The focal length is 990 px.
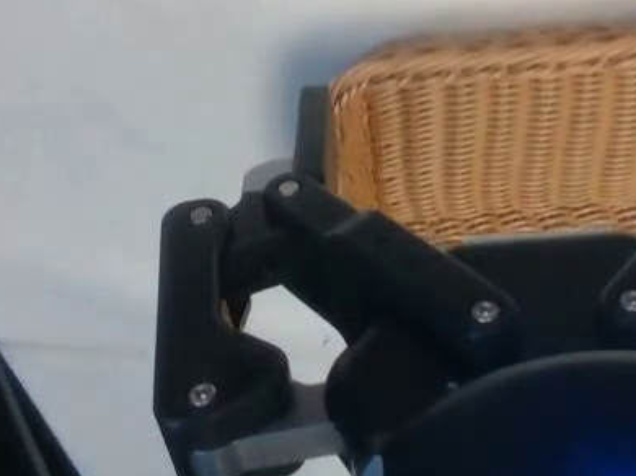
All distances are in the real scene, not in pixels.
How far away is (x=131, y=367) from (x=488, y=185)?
309mm

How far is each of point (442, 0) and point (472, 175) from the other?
0.121m

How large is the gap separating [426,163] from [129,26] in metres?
0.189

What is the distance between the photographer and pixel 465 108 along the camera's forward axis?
1.857 feet

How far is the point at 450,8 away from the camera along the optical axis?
0.532 metres

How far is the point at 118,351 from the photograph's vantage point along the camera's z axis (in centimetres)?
73.6

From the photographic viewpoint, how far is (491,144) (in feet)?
1.926

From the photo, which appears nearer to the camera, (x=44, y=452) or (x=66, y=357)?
(x=66, y=357)

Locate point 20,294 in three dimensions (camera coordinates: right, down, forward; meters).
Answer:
(-0.199, 0.038, 0.686)

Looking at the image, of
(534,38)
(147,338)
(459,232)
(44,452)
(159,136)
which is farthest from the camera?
(44,452)

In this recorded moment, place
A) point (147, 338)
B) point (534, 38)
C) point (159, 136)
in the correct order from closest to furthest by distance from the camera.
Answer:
1. point (534, 38)
2. point (159, 136)
3. point (147, 338)

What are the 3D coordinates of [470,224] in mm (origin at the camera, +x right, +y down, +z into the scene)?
(98, -9, 633)

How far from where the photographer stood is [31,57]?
54.8cm

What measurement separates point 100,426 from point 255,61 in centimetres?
37.8

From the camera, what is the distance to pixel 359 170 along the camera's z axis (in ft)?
1.878

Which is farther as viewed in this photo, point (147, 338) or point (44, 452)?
point (44, 452)

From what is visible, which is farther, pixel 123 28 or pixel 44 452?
pixel 44 452

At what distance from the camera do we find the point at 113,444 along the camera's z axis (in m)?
0.825

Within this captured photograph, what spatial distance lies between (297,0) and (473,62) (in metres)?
0.104

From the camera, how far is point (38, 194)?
0.621 metres

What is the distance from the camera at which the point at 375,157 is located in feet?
1.943

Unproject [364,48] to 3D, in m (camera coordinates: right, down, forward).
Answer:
(0.026, -0.106, 0.549)

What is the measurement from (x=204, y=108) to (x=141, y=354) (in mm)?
239
